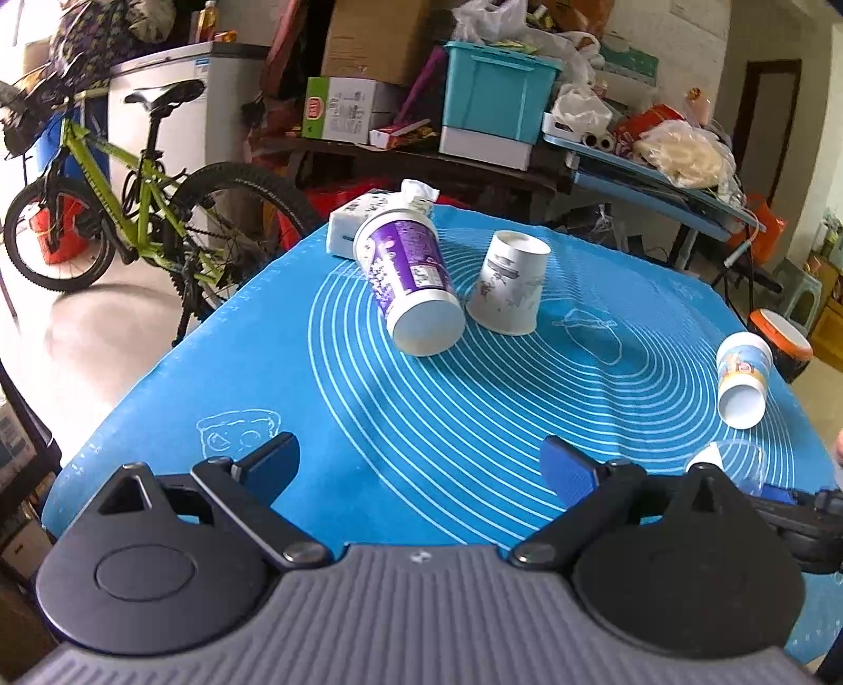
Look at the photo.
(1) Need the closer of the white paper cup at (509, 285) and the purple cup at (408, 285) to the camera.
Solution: The purple cup is closer.
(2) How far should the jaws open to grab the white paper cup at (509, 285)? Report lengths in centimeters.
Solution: It measures about 5.5 centimeters.
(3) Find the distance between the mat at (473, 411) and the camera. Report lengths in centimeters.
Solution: 25.3 centimeters from the camera.
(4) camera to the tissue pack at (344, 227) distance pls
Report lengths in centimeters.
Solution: About 38.8 centimeters from the camera.
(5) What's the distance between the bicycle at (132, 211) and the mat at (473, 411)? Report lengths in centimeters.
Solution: ~95.7 centimeters
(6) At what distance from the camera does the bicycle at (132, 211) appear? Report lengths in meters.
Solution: The depth is 0.728 meters.
